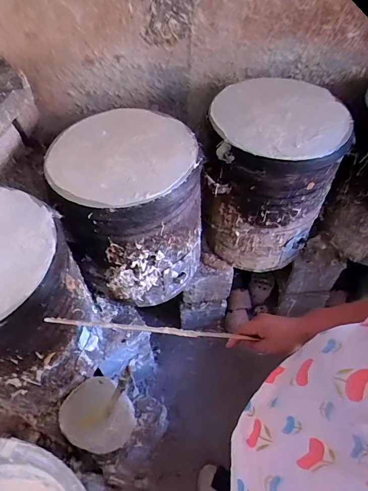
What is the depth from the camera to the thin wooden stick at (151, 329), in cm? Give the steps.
Opposite edges: (44, 319), (258, 340)
Real span across the line of sight ≈ 33.6 cm
Span in pixels = √((258 − 44)² + (340 − 319)²) = 215 px
Focal length ≈ 350 px
Distance from the camera = focal length × real span ÷ span in pixels = 350 × 33.6 ÷ 215 = 54.7 cm
